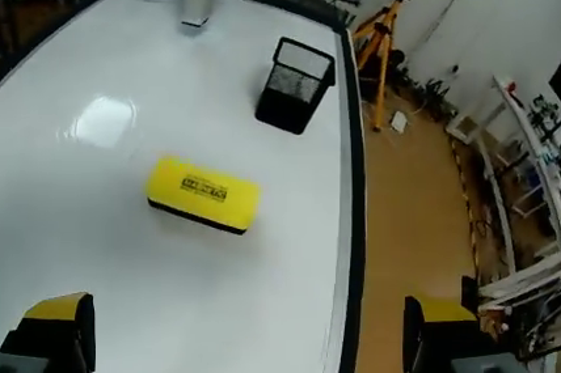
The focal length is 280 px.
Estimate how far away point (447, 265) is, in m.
1.28
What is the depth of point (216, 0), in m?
0.57
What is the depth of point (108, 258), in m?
0.23
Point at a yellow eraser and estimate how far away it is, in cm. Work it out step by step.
Pixel: (214, 199)
Edge pixels: (149, 177), (255, 211)
Span in pixels = √((255 - 149)² + (211 - 177)²) = 111 px
True span ≈ 11.1 cm
Distance from the camera = focal length × true span / span in pixels = 280 × 11.1 / 111 = 28.0 cm
